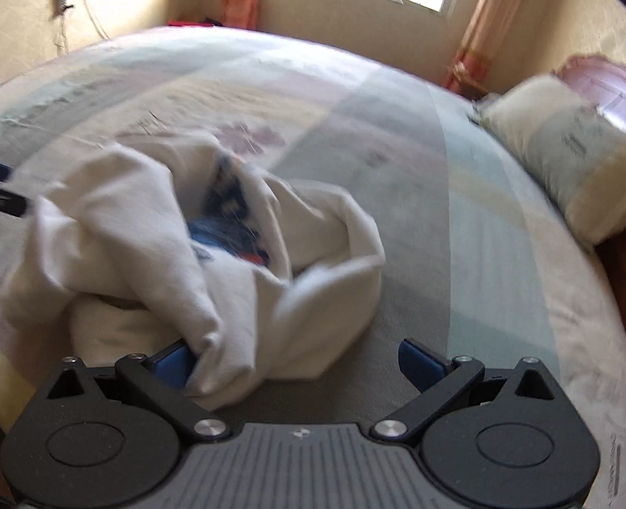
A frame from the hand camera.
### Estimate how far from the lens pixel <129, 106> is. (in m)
about 0.427 m

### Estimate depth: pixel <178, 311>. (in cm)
about 11.3 cm

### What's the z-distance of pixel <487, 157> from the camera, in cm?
about 63.4 cm

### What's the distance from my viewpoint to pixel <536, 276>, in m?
about 0.359 m

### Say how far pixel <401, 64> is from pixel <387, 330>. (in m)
about 2.354 m

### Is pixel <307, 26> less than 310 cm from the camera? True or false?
true

